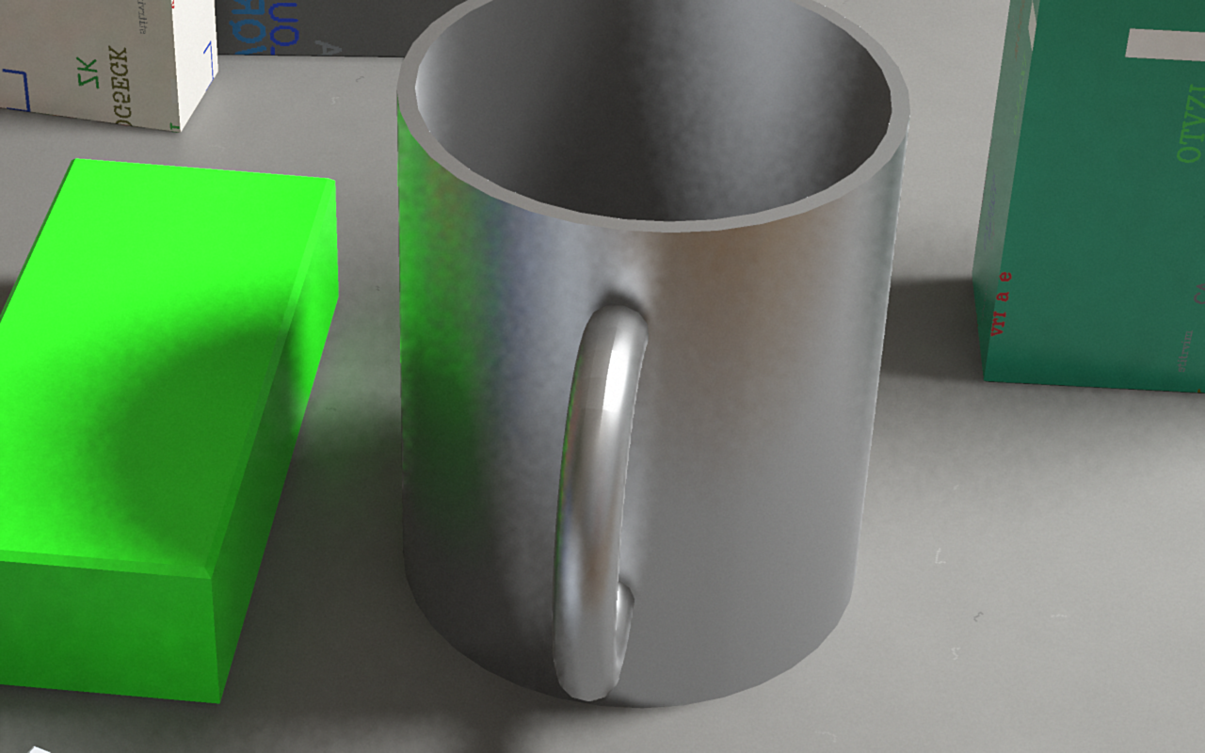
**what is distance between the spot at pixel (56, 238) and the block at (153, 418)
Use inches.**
2.4 inches

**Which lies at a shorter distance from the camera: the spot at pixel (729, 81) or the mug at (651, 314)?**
The mug at (651, 314)

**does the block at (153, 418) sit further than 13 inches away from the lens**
Yes

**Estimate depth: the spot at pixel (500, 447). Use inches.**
17.7 inches

